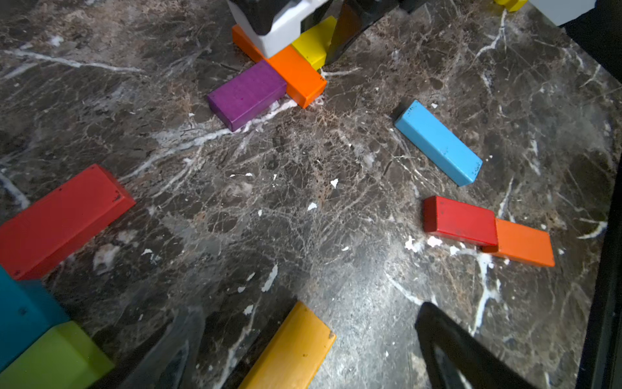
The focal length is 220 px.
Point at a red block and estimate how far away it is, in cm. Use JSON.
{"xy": [456, 220], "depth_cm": 18.4}
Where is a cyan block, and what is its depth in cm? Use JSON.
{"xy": [418, 123], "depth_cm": 20.4}
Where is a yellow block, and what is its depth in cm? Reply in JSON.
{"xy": [290, 361], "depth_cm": 12.8}
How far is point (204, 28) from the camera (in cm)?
19.8
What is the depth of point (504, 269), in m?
0.198
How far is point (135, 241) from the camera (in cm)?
14.0
